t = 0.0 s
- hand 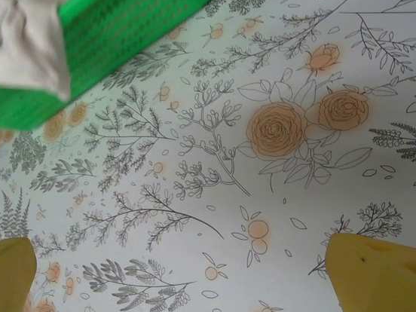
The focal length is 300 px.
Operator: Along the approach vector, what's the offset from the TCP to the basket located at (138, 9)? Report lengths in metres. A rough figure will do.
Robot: 0.20
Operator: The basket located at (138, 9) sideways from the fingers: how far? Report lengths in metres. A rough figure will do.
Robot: 0.03 to the left
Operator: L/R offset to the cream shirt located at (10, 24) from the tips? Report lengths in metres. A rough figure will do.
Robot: 0.12 to the left
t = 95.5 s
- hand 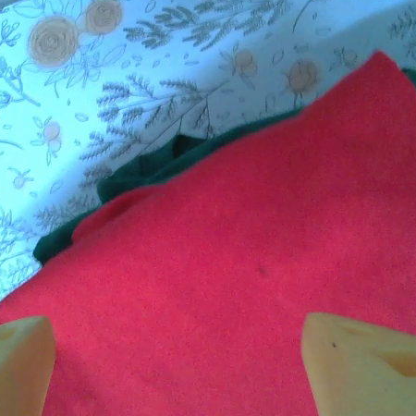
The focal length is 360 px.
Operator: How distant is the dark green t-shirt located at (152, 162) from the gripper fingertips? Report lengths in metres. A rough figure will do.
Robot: 0.14
